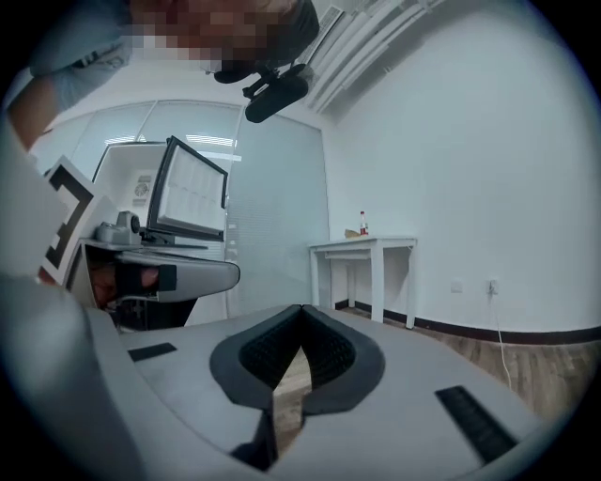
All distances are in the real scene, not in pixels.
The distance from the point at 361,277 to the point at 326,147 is 6 ft.
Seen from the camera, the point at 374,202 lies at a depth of 4 ft.
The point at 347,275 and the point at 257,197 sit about 4 ft from each other.
